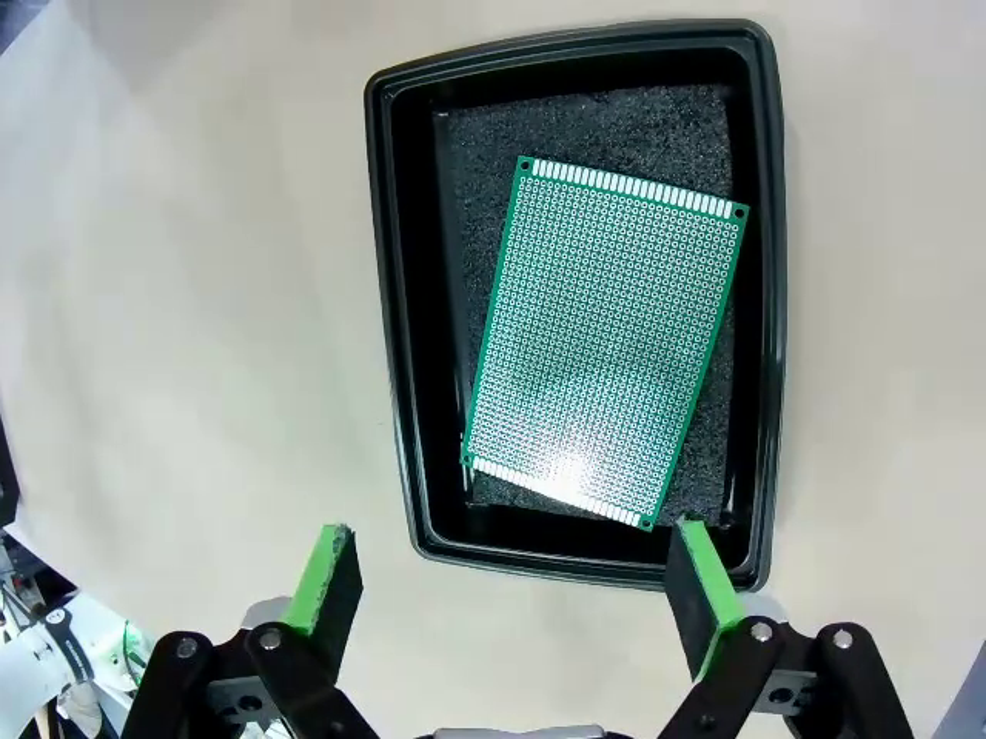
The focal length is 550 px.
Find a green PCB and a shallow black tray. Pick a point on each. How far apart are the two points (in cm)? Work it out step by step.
Green PCB: pixel (604, 339), depth ≈ 18.9 cm
Shallow black tray: pixel (396, 310), depth ≈ 19.8 cm
Difference in the image plane ≈ 7.5 cm
Depth difference = 19.8 - 18.9 = 0.9 cm
Distance = sqrt(difference in the image plane^2 + depth difference^2) = sqrt(7.5^2 + 0.9^2) = 7.6 cm
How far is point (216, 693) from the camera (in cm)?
8.6
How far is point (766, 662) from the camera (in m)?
0.08
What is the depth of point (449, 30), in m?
0.19
